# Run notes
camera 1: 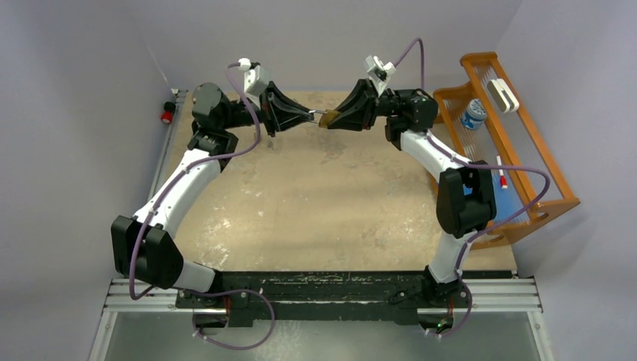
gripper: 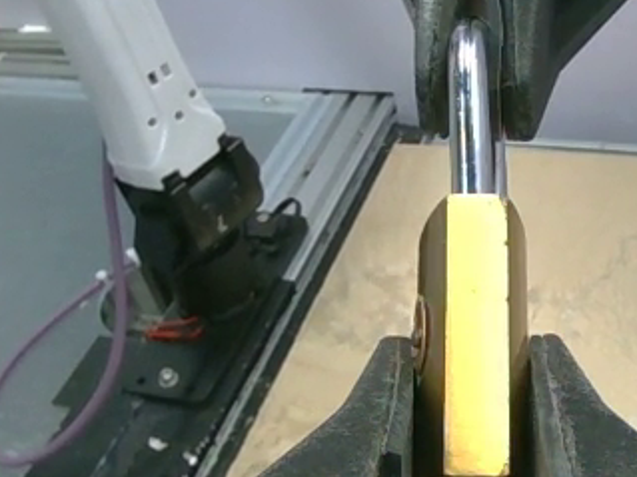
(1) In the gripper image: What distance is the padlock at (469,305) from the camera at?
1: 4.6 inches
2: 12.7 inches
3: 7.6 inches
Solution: 1: 4.6 inches
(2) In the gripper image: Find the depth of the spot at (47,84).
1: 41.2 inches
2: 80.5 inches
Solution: 1: 41.2 inches
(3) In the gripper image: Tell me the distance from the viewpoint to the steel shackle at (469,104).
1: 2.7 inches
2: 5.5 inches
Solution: 2: 5.5 inches
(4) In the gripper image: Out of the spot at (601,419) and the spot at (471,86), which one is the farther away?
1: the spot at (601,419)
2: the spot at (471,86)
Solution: 2: the spot at (471,86)
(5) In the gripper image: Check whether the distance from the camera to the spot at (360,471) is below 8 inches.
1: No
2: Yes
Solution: 2: Yes
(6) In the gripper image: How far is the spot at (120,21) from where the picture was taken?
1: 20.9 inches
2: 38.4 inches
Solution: 1: 20.9 inches
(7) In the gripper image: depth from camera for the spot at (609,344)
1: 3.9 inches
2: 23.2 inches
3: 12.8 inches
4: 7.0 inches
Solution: 2: 23.2 inches
